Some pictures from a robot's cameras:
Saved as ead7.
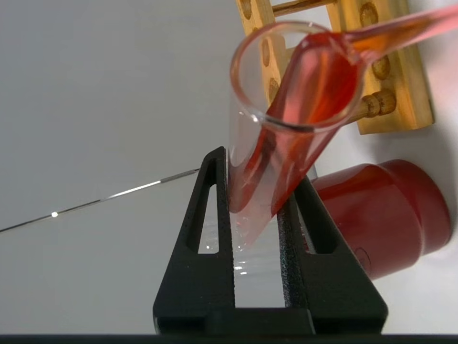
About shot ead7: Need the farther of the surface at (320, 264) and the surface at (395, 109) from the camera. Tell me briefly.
The surface at (395, 109) is more distant.
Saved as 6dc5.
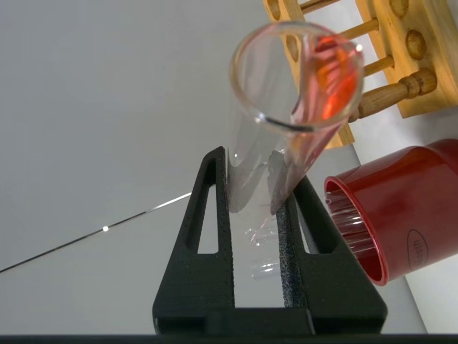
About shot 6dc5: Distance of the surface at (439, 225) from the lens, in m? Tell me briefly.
0.19 m from the camera.
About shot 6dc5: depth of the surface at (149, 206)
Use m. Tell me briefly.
About 0.42 m from the camera.
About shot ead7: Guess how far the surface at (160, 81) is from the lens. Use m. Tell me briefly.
Its depth is about 0.38 m.
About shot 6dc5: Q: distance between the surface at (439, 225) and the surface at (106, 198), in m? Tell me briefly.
Estimated: 0.37 m.
